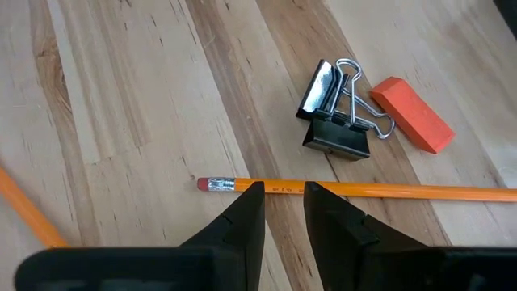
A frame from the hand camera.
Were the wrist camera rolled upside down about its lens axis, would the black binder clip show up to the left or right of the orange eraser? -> right
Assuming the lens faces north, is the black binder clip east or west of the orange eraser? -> west
